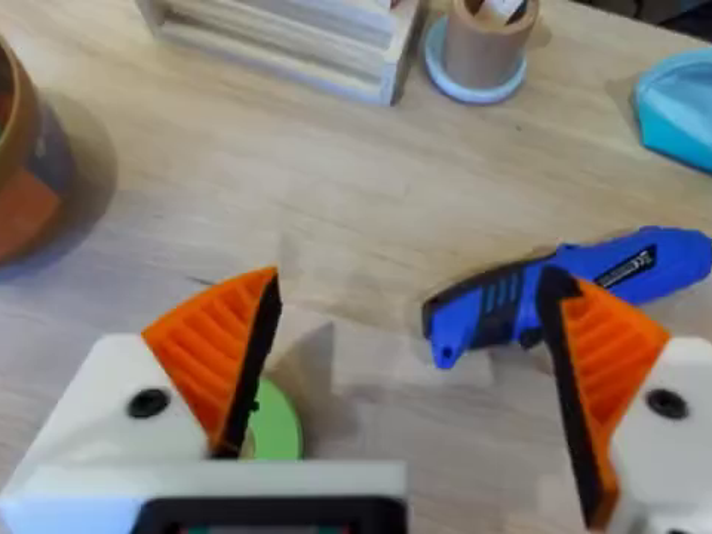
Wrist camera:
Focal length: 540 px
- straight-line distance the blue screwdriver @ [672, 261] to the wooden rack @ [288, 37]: 29.8 centimeters
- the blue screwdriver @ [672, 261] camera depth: 32.4 centimeters
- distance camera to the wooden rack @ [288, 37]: 38.6 centimeters
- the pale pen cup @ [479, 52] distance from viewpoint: 36.0 centimeters
